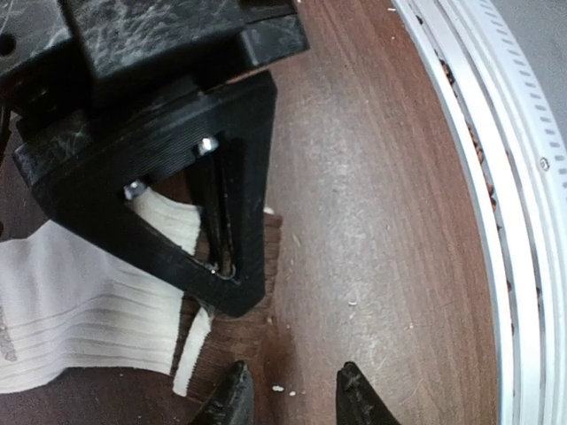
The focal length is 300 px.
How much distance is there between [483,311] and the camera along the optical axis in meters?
0.14

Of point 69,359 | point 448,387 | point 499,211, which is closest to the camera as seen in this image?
point 69,359

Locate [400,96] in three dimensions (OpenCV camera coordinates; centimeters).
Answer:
(6.4, -7.3, 15.5)

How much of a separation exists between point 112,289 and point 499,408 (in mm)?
226

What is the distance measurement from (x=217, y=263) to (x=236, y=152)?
0.167 ft

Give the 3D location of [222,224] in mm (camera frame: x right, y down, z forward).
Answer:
(-24, 1, 103)

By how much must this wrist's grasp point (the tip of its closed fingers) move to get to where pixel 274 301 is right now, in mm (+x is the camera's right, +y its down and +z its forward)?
(-8, -18, 33)

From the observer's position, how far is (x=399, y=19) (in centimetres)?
16.9

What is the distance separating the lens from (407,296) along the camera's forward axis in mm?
134

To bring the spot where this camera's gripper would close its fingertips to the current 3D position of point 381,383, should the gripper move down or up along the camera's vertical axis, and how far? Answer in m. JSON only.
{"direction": "down", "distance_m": 0.025}

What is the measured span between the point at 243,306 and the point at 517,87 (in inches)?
9.78

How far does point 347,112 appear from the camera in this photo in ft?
0.48

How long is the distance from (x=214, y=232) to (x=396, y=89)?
12.9 cm

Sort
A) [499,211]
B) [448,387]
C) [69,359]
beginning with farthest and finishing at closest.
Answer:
[499,211], [448,387], [69,359]

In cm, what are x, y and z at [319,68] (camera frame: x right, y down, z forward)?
(1.6, -8.5, 15.0)

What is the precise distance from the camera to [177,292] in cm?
11.9

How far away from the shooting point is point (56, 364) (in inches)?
4.04

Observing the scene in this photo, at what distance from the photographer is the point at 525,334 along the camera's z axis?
13.9 centimetres

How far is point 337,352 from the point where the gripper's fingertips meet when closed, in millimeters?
38

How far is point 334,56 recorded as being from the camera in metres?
0.15

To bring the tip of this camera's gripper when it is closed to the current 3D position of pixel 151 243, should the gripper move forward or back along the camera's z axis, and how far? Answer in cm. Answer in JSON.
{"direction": "back", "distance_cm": 2.3}

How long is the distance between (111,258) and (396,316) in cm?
13.4

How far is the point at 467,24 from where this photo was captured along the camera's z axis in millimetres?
178

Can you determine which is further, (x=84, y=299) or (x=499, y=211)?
(x=499, y=211)

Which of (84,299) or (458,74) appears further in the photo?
(458,74)

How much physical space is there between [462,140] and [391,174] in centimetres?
6.0

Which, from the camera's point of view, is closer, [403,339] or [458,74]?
[403,339]
